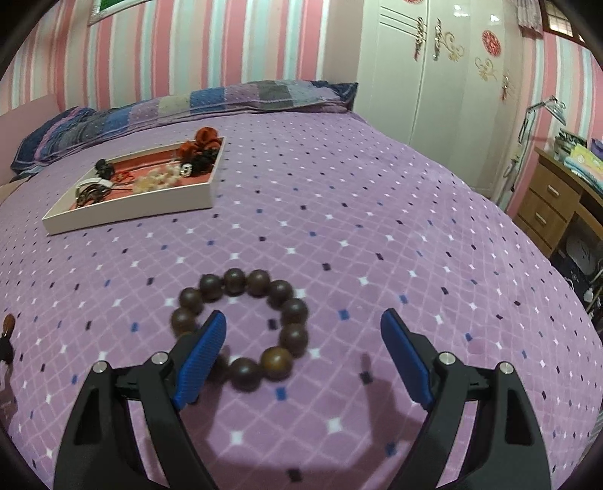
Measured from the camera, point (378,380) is 4.7 inches away.
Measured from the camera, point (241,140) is 19.6 inches away.
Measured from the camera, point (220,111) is 34.4 inches away.
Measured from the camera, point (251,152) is 17.3 inches away.
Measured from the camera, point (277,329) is 5.9 inches away.
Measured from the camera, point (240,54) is 44.8 inches away.
